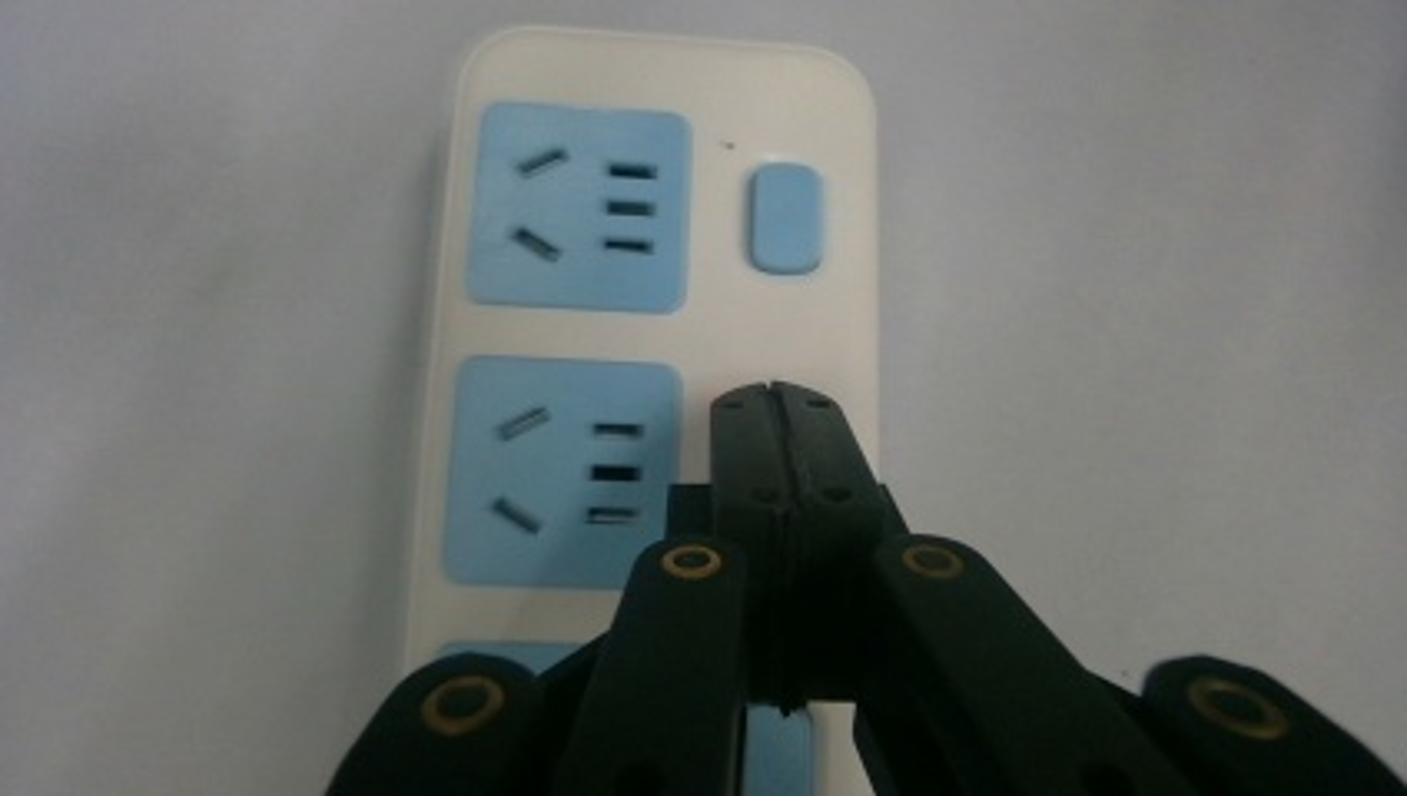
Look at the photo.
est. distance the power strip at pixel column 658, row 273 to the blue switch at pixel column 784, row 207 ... 2.4 cm
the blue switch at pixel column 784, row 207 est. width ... 1.2 cm
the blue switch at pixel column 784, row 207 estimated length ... 1.9 cm
